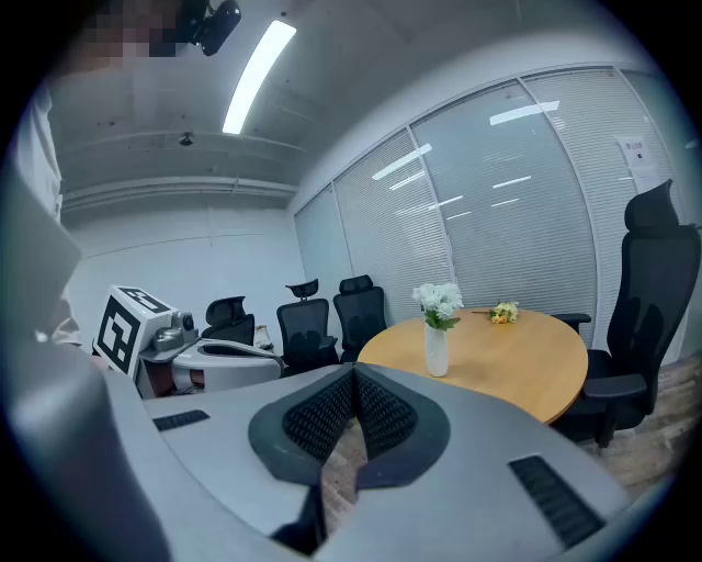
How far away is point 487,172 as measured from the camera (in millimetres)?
870

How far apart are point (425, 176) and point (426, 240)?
551 mm

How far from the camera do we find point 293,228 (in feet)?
8.80

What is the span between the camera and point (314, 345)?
1.41m

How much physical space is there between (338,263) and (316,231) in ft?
2.08

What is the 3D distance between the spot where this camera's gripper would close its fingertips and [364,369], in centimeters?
1.6

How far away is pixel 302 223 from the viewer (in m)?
2.49

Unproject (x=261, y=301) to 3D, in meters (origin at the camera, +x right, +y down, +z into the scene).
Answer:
(-1.365, 0.309, 2.254)

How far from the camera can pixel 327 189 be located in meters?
1.98

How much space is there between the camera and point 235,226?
2160 millimetres

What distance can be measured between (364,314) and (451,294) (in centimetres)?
125.2

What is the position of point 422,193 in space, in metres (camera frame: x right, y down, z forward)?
(0.575, -0.725, 1.235)

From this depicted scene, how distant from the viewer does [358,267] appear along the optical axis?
72.98 inches

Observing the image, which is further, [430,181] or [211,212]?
[211,212]

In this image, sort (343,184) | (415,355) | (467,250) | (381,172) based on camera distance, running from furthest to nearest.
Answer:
(343,184) > (381,172) > (467,250) > (415,355)

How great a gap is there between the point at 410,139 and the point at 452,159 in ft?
1.46

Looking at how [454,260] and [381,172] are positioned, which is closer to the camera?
[454,260]

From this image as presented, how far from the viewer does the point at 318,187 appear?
2069 millimetres

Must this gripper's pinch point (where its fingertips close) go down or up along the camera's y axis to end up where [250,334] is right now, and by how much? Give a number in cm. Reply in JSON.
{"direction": "down", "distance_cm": 36.9}

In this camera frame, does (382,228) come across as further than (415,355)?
Yes

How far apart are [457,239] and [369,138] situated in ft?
4.55

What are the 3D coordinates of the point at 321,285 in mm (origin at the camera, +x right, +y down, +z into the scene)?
(-465, 81, 2375)

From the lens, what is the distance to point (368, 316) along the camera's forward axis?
160.5cm

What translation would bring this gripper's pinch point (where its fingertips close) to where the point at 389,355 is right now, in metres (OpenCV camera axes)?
(0.171, 0.288, 0.603)

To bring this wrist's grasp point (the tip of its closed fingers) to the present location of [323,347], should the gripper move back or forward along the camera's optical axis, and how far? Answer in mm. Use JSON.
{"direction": "forward", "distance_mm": 987}

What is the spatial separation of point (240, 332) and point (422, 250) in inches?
61.66

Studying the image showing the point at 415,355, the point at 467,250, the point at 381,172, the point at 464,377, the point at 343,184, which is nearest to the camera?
the point at 464,377
